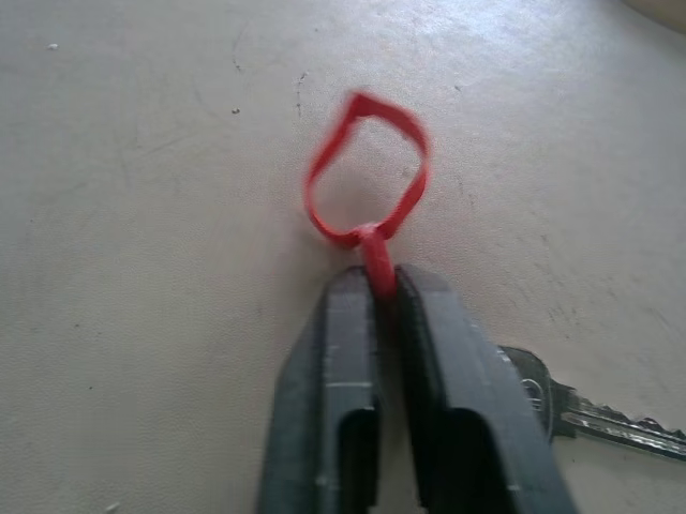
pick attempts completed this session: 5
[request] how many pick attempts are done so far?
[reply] 5 pick attempts
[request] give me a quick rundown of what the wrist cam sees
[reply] Dark gripper jaws reach in from the bottom and pinch the end of a red loop over a pale, slightly scuffed surface. A metal key lies to the right of the jaws, partly hidden behind them. Something beige just peeks in at the top right corner.
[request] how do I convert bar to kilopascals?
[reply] Multiply the value in bar by 100 to get kilopascals.
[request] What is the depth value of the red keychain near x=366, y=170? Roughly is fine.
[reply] approx. 4 inches
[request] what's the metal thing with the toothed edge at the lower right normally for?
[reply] It's a key, normally used to open and close a lock.
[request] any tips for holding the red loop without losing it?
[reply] Keep a gentle but steady pinch on its knotted end, since the band is thin and flexible.
